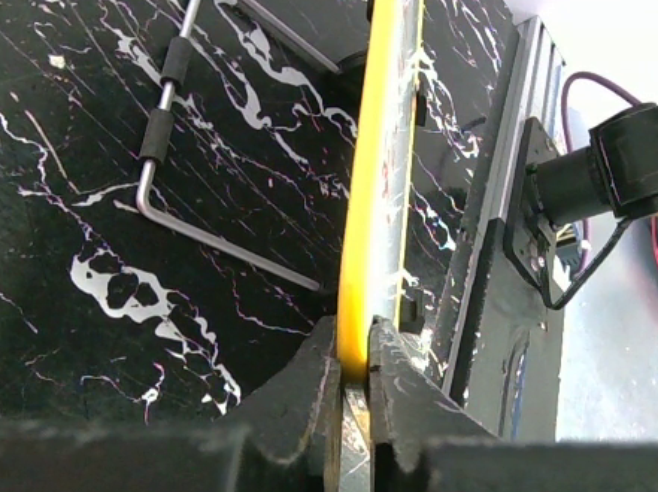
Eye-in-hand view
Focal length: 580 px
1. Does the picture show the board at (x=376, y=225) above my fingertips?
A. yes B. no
A
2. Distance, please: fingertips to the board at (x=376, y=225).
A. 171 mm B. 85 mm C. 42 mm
C
